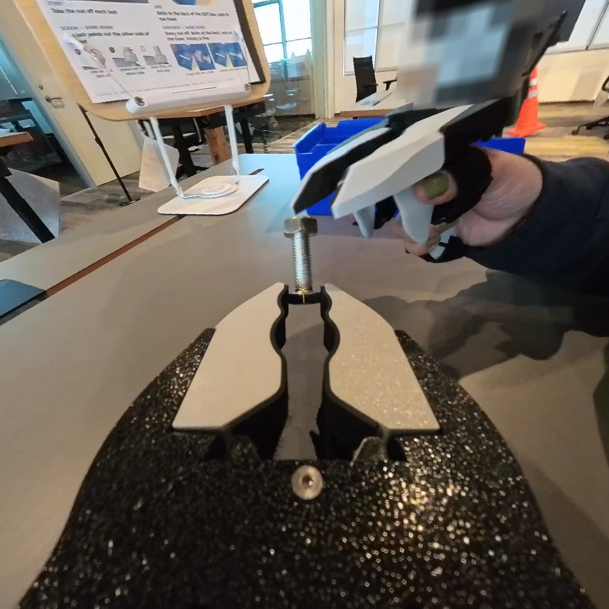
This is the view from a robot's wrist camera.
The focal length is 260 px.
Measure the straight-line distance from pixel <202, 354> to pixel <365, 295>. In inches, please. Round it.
about 8 inches
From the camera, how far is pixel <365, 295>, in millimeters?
about 270 millimeters
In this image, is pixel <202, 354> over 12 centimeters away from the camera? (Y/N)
N
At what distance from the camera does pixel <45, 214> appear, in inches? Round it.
about 66 inches
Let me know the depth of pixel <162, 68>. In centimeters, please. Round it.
about 40 centimeters
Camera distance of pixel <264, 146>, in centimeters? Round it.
about 386 centimeters
